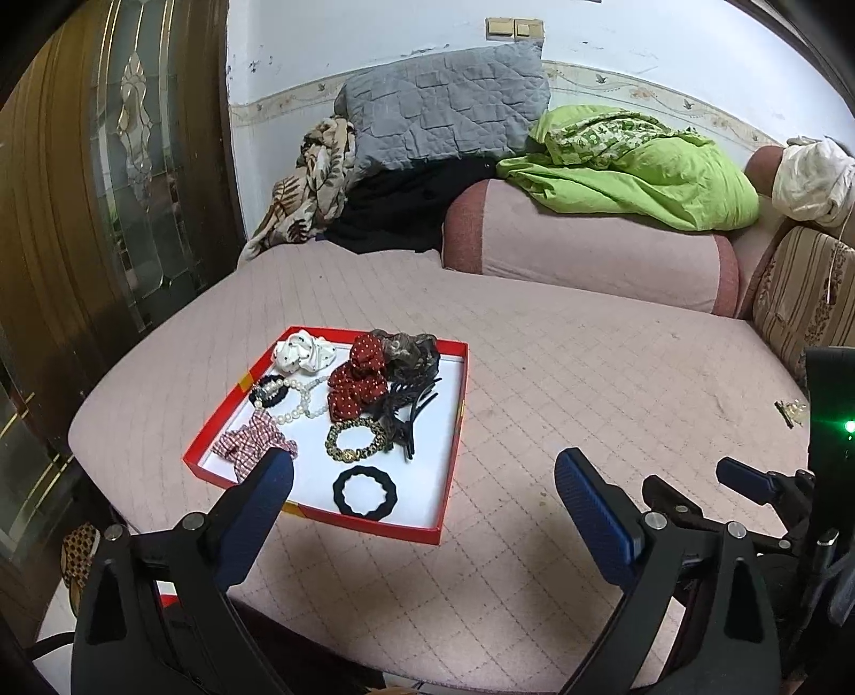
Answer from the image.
Is the white scrunchie at (304, 350) small enough across to fit a 9cm opening?
Answer:
yes
What is the direct line distance between the white scrunchie at (304, 350) and the pink quilted mattress at (651, 387)? Roughly is fine.
Answer:
48cm
